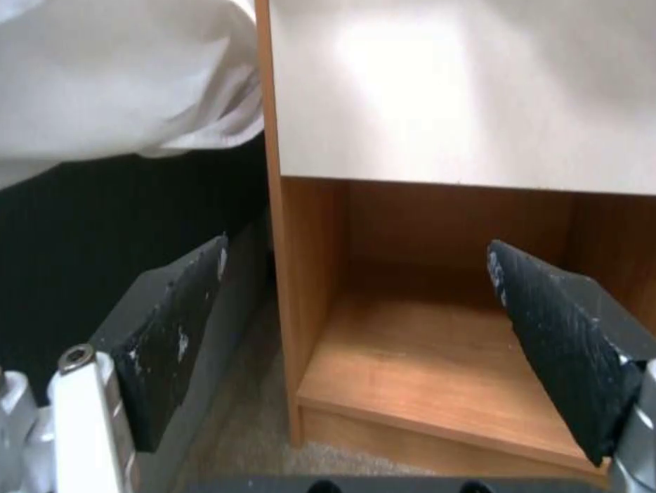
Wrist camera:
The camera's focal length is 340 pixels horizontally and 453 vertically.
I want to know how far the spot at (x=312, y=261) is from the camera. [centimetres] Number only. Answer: 45.9
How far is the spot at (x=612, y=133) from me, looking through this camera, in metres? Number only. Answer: 0.240
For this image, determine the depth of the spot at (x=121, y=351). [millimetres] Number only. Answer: 75
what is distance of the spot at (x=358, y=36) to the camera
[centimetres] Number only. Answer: 27.6
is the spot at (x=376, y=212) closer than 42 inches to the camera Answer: yep
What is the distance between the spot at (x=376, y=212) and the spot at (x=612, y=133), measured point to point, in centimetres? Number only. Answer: 43.3
